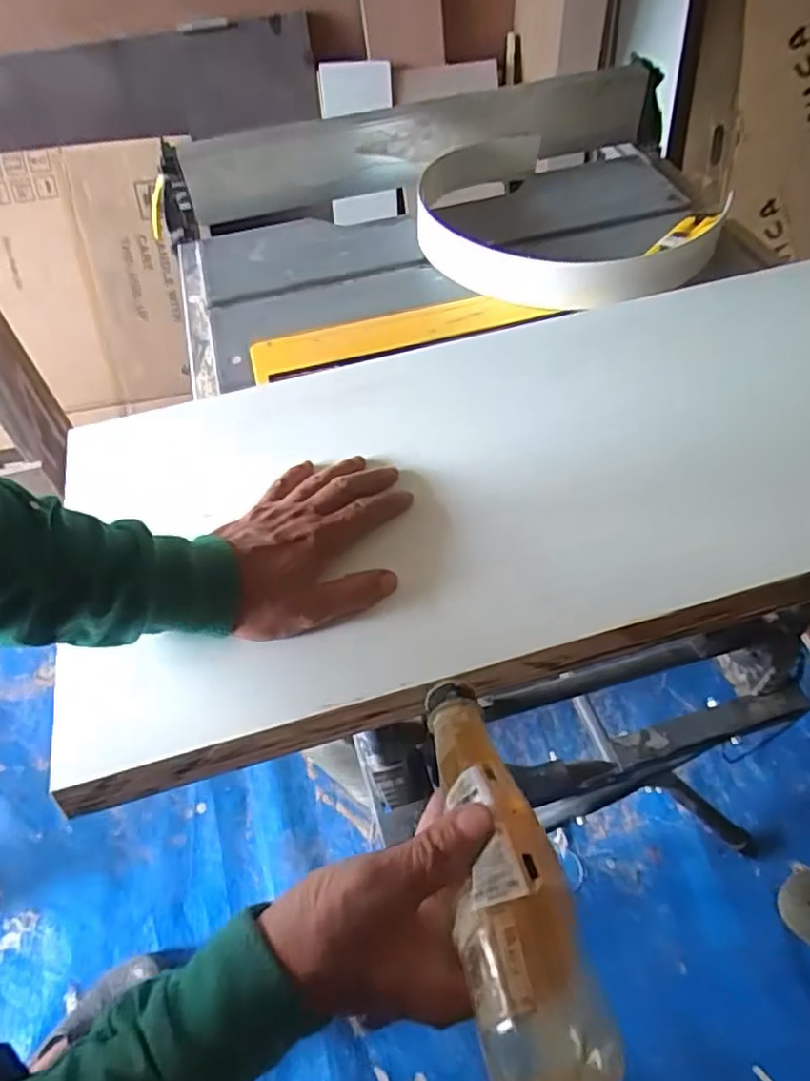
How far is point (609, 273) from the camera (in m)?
0.686
